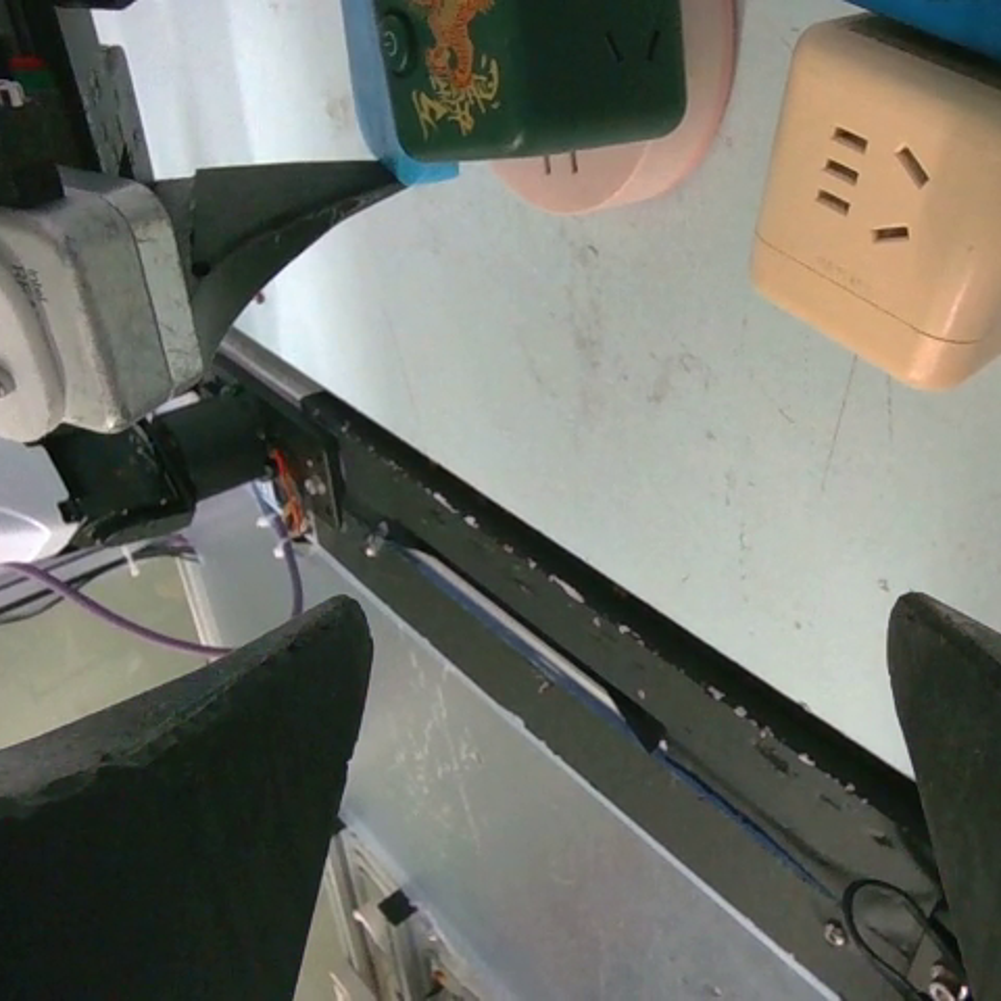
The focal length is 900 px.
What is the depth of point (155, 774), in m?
0.08
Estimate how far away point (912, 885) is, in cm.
32.9
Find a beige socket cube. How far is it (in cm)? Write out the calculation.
Pixel: (949, 167)
Edge pixels: (909, 382), (982, 65)
Apparent size = √((982 − 909)² + (382 − 65)²) = 325 px
True size ≈ 5.9 cm
Distance = focal length × true size / apparent size = 900 × 5.9 / 325 = 16.3 cm
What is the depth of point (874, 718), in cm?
31.7
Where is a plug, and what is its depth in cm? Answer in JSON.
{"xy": [599, 178], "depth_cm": 27.3}
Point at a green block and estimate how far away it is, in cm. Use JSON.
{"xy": [532, 78], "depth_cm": 19.9}
